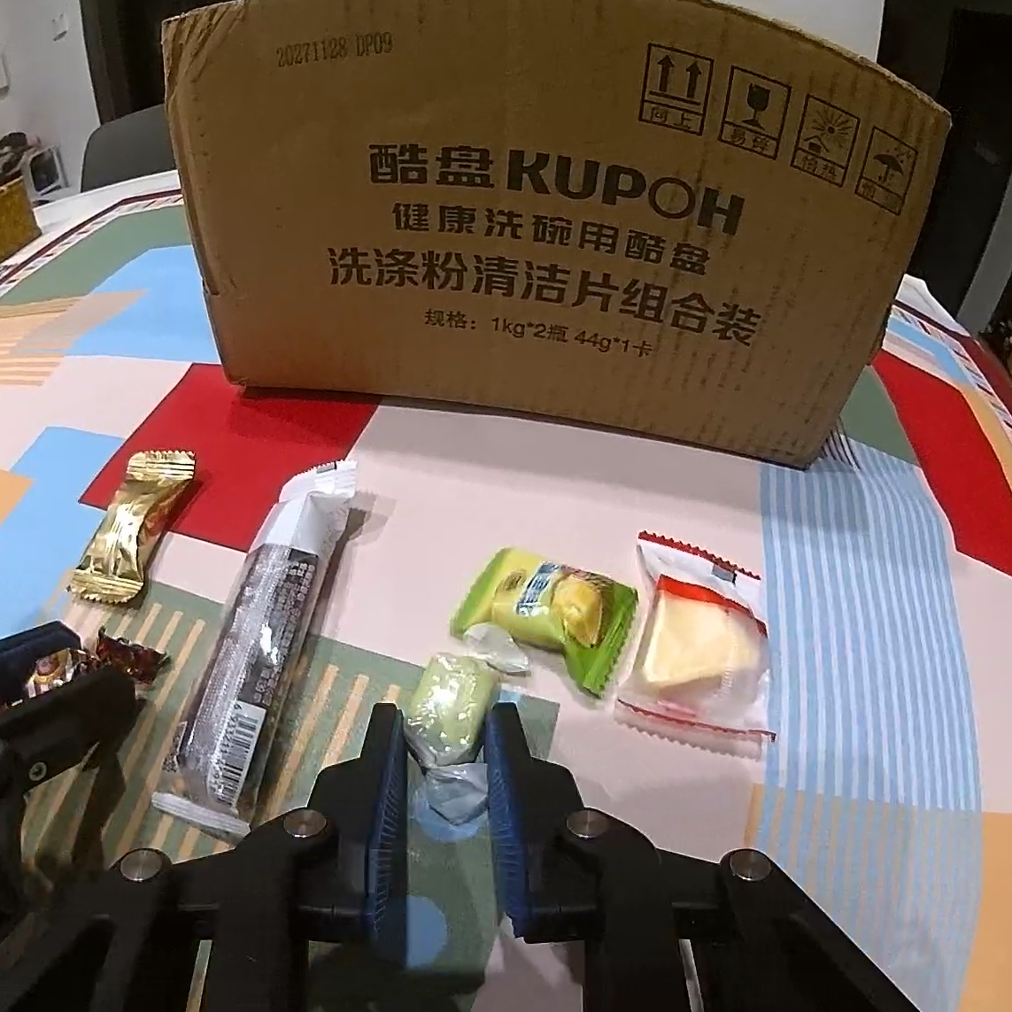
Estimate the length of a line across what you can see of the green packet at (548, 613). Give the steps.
Actual span ≈ 4.3 cm
Edge pixels: (474, 582), (623, 645)
Apparent span = √((623 − 474)² + (645 − 582)²) = 162 px
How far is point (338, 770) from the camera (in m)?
0.095
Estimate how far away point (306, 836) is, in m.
0.076
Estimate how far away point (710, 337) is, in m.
0.143
